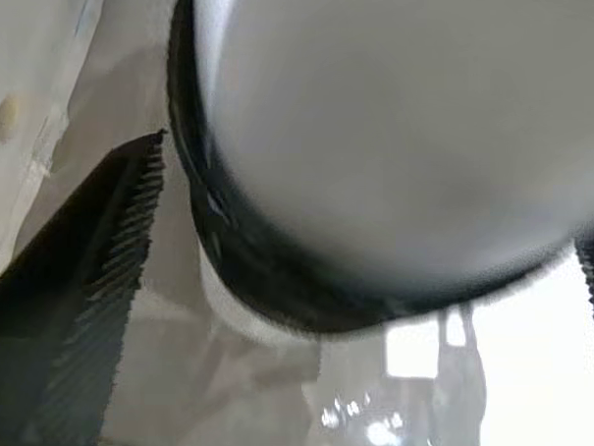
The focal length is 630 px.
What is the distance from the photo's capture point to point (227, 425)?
0.24m

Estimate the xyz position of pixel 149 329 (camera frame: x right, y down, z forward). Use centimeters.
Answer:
(-5.6, 4.0, 24.4)

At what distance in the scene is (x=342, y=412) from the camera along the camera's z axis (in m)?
0.24

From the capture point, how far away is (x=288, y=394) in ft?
0.80

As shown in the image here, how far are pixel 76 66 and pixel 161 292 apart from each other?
103 millimetres

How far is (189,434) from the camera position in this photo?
237mm

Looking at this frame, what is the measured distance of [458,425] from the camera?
249mm

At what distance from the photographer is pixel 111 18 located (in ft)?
0.88

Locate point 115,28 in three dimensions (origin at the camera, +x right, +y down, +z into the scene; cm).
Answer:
(-7.8, -8.3, 26.7)

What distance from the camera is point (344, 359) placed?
0.25 m

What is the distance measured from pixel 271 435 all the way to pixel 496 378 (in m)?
0.09

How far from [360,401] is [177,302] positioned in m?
0.08

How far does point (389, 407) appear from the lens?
0.25 m

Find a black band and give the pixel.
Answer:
(262, 265)

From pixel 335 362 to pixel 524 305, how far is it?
84 mm
